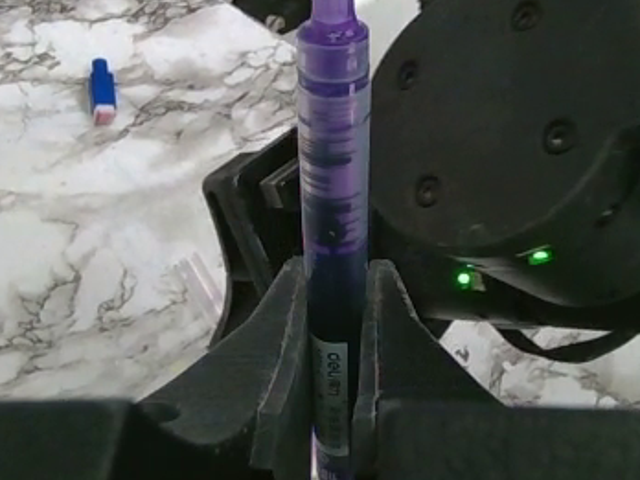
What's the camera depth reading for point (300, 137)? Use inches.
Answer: 3.9
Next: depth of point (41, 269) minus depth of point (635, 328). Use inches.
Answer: 7.5
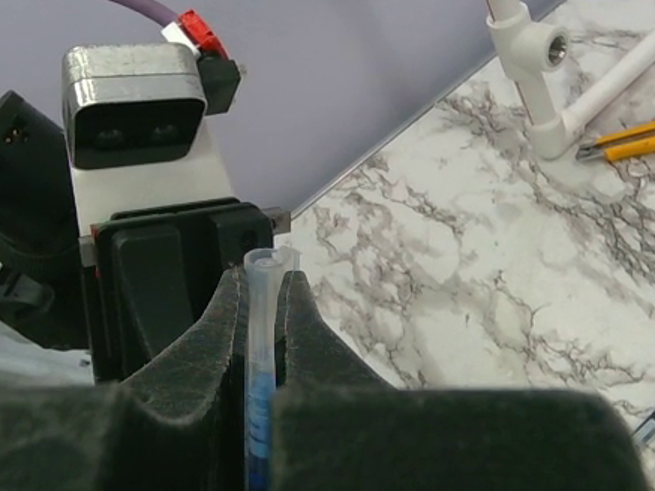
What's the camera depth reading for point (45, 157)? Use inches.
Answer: 9.9
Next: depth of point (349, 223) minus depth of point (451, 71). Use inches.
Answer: -4.2
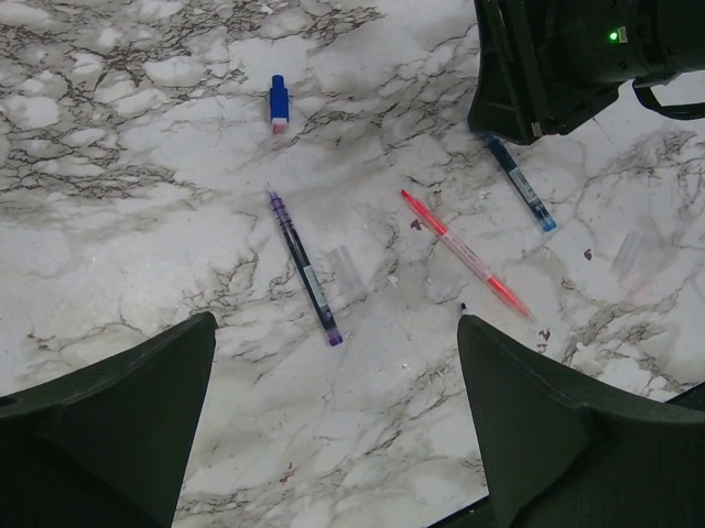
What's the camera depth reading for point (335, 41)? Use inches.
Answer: 13.0
